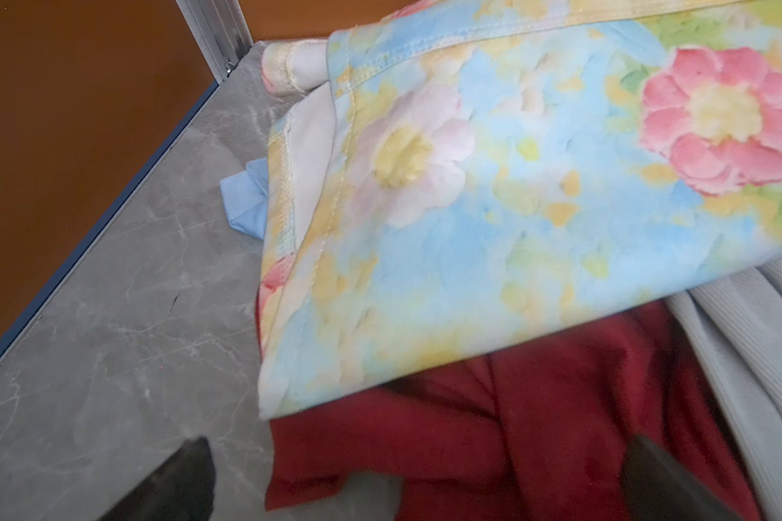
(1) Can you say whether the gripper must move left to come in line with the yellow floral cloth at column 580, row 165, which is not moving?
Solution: no
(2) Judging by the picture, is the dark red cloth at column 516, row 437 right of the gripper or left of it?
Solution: right
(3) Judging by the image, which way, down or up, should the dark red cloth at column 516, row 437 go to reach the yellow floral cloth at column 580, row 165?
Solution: up
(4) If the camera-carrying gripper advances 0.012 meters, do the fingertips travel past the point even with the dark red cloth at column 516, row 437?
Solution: no
